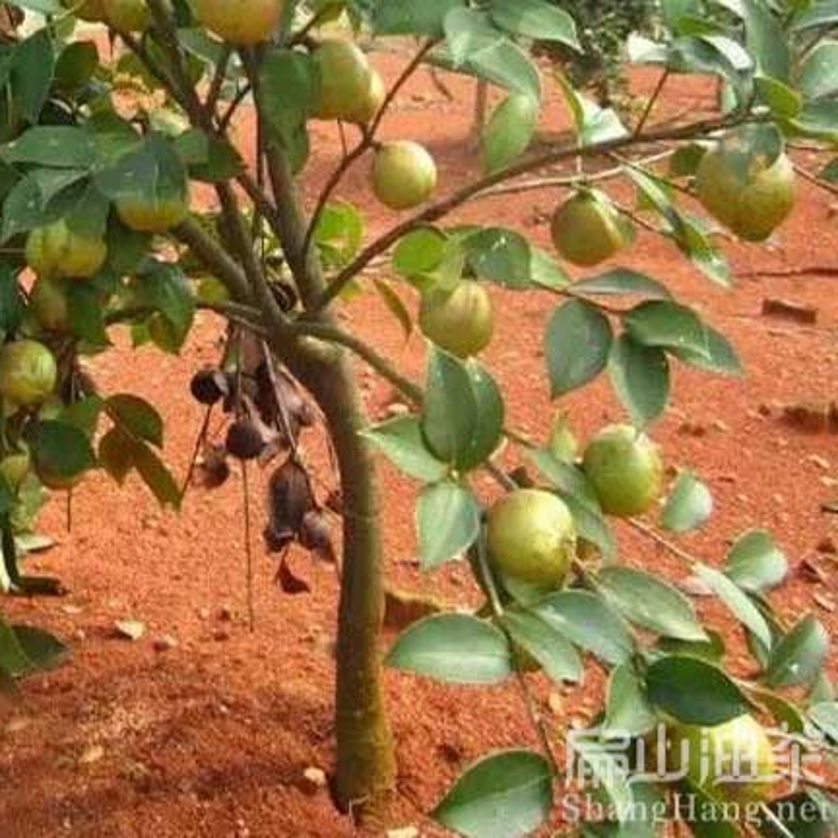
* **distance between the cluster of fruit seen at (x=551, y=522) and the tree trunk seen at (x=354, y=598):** 41.0 cm
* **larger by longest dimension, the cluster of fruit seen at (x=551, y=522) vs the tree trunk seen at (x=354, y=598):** the tree trunk
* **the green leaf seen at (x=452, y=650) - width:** 2.5 cm
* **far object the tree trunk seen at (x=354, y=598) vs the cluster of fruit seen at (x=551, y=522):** the tree trunk
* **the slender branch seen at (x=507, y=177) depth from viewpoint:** 95.1 cm
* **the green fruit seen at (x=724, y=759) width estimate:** 4.4 cm
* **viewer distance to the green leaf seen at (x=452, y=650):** 80.2 cm
